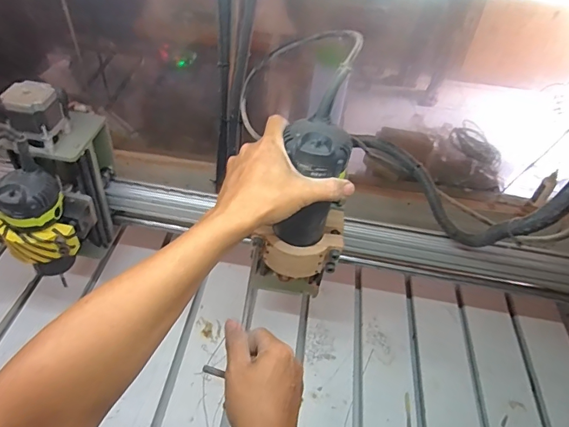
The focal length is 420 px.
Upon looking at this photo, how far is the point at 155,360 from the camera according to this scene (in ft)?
2.306

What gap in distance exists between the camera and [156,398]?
66.2 cm

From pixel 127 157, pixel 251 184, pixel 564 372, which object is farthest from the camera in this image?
pixel 127 157

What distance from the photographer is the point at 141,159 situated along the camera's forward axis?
1.030 m

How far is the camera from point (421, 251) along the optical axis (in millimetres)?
705

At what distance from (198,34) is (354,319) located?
0.772 metres

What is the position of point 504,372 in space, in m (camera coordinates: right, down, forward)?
(0.393, 0.284, 0.771)

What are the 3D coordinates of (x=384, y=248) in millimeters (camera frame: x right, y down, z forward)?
(165, 58, 709)

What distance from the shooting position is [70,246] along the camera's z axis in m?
0.592

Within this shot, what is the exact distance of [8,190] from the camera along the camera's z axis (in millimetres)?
524

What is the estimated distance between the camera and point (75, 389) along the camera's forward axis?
28.2cm

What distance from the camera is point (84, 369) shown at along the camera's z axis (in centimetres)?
28.7

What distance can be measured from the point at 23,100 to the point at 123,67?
0.909 m

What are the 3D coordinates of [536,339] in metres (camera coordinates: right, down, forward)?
(0.481, 0.242, 0.828)

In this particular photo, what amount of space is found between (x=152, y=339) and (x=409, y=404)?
20.91 inches

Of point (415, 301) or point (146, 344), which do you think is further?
point (415, 301)

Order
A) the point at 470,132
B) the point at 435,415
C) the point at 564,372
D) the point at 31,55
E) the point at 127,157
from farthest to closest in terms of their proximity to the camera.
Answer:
1. the point at 31,55
2. the point at 470,132
3. the point at 127,157
4. the point at 564,372
5. the point at 435,415

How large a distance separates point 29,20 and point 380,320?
1.357 metres

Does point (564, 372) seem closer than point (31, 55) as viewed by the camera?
Yes

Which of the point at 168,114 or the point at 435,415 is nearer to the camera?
the point at 435,415

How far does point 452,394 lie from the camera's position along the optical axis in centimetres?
72.5

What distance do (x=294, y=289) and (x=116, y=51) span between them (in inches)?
41.35

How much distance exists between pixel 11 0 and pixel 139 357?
1383 millimetres
